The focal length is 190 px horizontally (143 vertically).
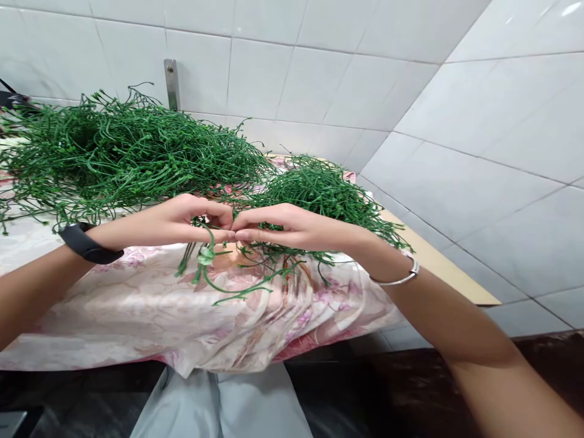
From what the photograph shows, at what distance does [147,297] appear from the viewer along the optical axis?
167 millimetres

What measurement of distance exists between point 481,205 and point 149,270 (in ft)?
2.136

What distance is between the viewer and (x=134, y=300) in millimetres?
161

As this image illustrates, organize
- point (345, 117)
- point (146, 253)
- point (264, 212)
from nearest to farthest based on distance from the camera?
point (264, 212) → point (146, 253) → point (345, 117)

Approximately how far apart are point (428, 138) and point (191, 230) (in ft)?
2.355

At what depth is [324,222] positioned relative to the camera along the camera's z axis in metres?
0.186

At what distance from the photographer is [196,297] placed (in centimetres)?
18.4

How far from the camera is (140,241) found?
0.134 m

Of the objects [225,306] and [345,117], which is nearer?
[225,306]

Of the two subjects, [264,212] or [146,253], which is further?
[146,253]

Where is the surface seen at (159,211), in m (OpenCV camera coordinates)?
(-0.109, -0.008, 0.138)

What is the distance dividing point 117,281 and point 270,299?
168 millimetres

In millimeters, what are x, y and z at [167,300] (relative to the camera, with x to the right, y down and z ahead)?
(-124, 111, 172)

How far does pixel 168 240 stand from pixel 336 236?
145mm

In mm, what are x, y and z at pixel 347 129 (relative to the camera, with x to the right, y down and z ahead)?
(173, -389, 690)

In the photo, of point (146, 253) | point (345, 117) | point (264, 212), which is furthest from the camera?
point (345, 117)

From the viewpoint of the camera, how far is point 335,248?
18.8cm

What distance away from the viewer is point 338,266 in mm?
276

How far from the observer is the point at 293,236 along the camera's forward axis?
0.585 ft

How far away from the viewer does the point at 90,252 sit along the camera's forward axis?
4.54 inches

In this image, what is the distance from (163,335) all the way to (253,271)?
0.534 ft

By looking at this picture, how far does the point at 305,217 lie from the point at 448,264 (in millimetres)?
294
